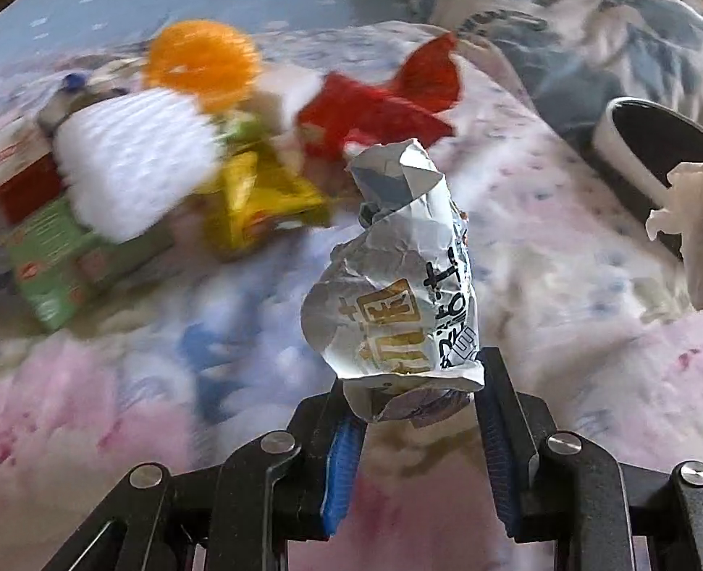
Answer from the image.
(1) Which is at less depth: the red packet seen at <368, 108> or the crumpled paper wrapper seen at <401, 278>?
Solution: The crumpled paper wrapper.
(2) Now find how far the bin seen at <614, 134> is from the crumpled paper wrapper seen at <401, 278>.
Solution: 0.276 m.
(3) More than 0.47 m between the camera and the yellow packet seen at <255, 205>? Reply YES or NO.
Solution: NO.
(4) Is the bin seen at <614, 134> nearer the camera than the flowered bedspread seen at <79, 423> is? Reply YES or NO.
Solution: NO.
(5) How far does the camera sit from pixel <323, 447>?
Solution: 0.080 m.
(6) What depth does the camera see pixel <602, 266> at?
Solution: 0.221 m.
